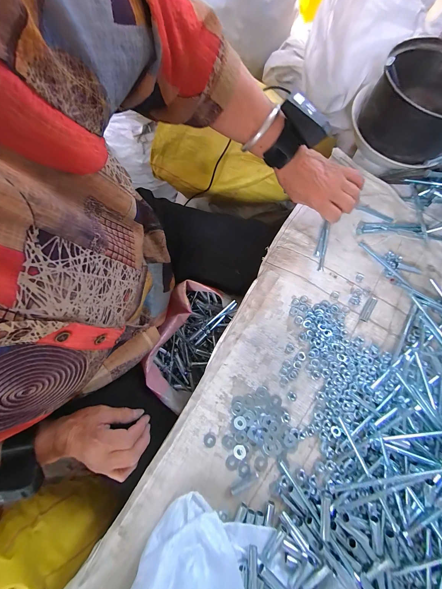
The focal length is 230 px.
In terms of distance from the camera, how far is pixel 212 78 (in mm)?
259

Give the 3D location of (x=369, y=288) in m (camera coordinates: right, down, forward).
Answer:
(0.252, -0.012, 0.406)

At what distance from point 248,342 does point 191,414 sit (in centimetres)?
13.7

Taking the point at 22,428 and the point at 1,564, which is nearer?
the point at 22,428

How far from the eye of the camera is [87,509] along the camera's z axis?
1.378ft

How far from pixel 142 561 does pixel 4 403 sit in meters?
0.247

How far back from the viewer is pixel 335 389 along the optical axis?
367 mm

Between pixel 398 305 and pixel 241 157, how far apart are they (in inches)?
16.05

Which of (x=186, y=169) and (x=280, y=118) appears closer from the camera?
(x=280, y=118)

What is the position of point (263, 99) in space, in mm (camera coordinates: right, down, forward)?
(54, -251, 288)

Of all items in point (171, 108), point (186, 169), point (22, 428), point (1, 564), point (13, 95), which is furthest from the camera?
point (186, 169)

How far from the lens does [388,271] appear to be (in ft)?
1.350

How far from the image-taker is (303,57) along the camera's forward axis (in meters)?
0.443

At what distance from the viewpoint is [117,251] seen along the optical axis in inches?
10.21

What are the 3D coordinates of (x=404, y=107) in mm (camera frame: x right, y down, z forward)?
(253, -259, 317)

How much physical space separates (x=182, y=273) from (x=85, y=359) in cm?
26.6

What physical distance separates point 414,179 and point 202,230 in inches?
16.06

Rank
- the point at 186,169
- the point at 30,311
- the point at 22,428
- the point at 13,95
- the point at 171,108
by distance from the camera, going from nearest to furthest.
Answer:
the point at 13,95 → the point at 30,311 → the point at 22,428 → the point at 171,108 → the point at 186,169

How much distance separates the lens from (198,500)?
0.332 metres

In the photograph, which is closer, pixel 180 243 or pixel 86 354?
pixel 86 354

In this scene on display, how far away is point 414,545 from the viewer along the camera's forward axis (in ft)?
1.081

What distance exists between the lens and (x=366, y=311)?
391 millimetres

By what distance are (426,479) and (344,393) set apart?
119 mm
